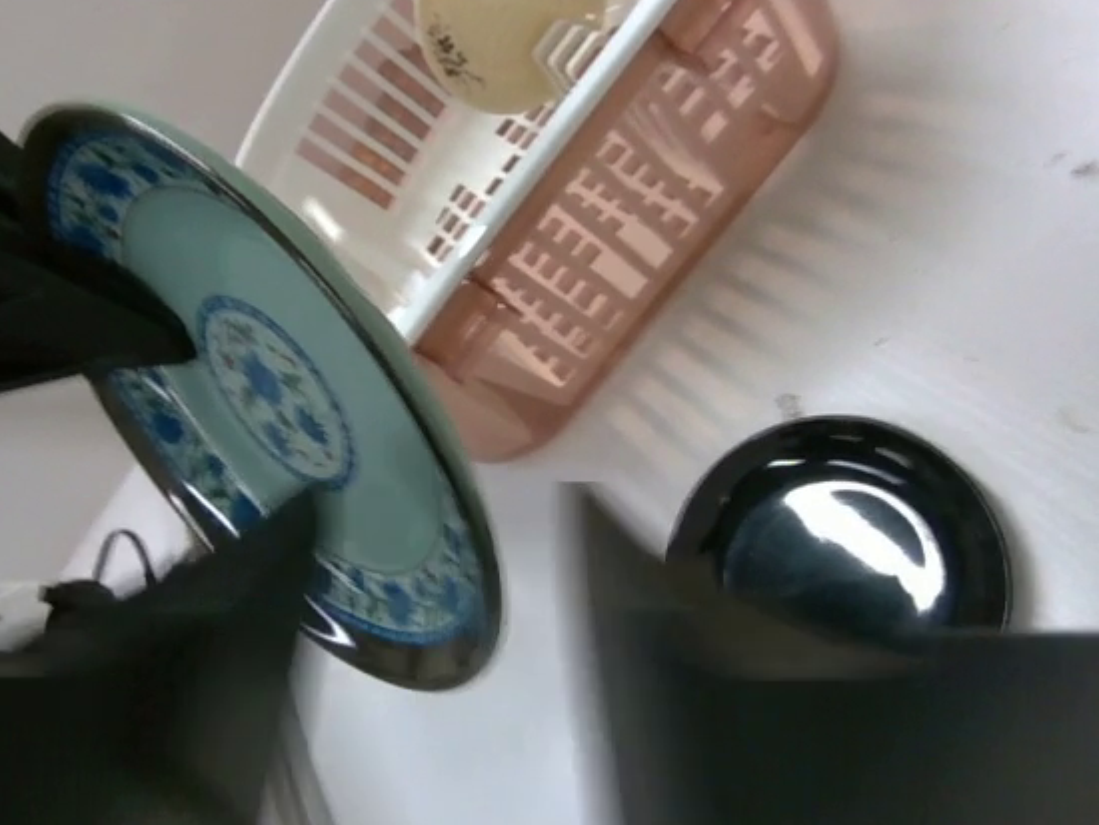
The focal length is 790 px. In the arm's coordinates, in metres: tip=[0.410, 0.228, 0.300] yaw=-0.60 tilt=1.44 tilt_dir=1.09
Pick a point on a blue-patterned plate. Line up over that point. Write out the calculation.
Blue-patterned plate: at (292, 396)
Where the gripper would land: (446, 496)
Error right in the image ≈ -0.034 m
Error up in the image ≈ 0.028 m
Image right, in the arm's axes = (cos(yaw), sin(yaw)) = (cos(-0.60), sin(-0.60)) = (0.825, -0.565)
Image up, in the arm's axes = (-sin(yaw), cos(yaw)) = (0.565, 0.825)
Move = error right × image right + error up × image up = -0.034 × (0.825, -0.565) + 0.028 × (0.565, 0.825) = (-0.012, 0.042) m
New position = tip + move = (0.410, 0.228) + (-0.012, 0.042) = (0.398, 0.270) m
Length of the move = √((-0.012)² + 0.042²) = 0.044 m
Lined up to begin with (within 0.02 m)? 0.044 ≥ 0.02, so no
